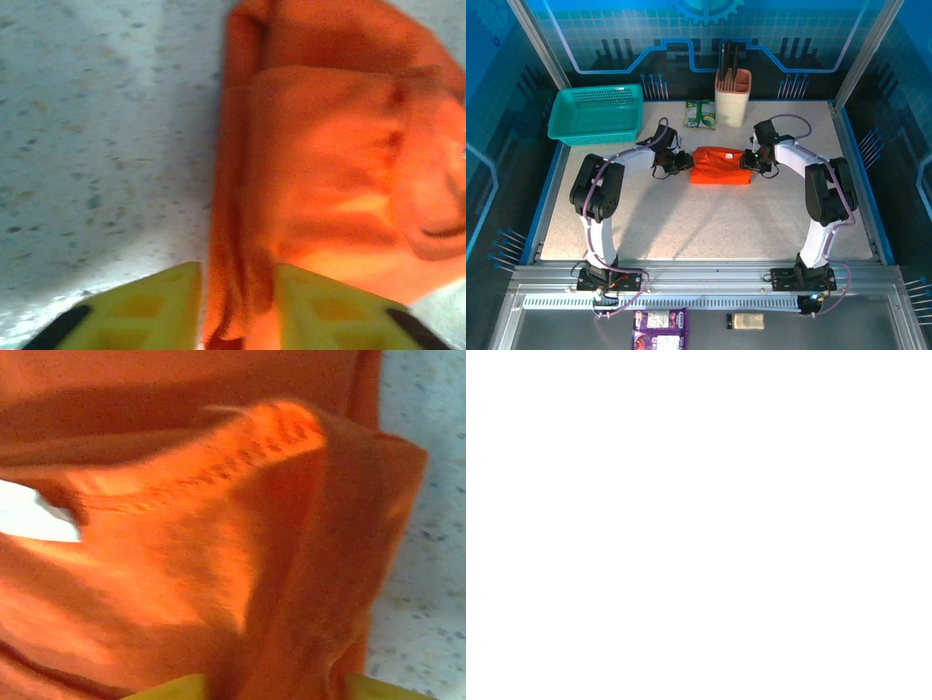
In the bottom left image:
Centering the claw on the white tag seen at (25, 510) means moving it 6.7 cm to the left and 3.9 cm up.
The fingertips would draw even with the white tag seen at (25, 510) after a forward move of 2.6 cm.
